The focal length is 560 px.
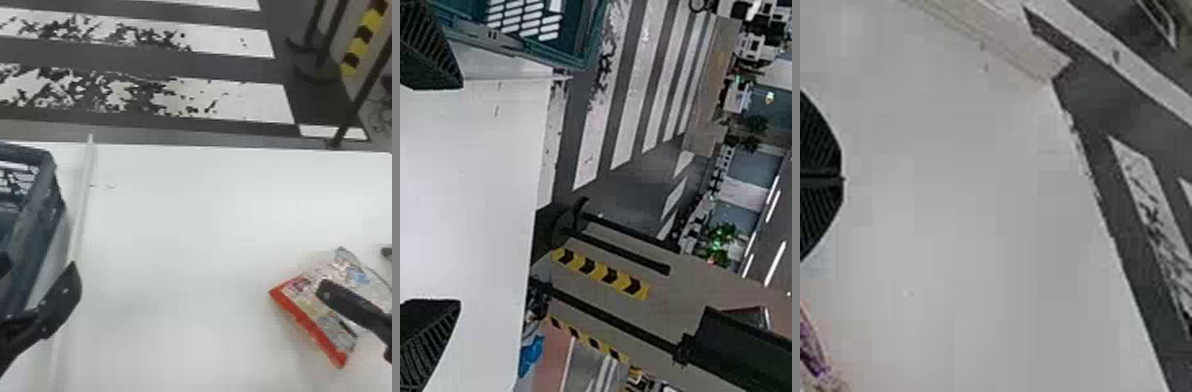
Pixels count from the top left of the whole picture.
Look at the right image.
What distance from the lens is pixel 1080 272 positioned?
55.3 centimetres

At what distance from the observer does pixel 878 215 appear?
1.332ft

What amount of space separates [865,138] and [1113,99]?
10.356ft

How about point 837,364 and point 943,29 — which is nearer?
point 837,364

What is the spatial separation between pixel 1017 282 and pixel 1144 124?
10.837 feet

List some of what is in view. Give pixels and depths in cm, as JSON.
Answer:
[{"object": "counter", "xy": [964, 280], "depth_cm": 43.2}]

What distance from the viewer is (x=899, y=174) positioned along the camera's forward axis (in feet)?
1.460

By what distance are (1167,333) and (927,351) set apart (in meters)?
2.081

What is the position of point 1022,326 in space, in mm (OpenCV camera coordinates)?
(22, 103, 448)

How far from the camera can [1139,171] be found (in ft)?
10.041

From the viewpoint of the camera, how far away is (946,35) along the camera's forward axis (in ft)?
2.082

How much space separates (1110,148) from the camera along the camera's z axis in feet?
9.655

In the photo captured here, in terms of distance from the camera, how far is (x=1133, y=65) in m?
4.238

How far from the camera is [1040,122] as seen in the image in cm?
68.5

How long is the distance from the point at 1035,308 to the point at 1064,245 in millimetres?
101

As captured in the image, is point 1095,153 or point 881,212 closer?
point 881,212

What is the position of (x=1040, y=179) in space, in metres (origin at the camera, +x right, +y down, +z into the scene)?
(0.049, -0.018, 0.601)
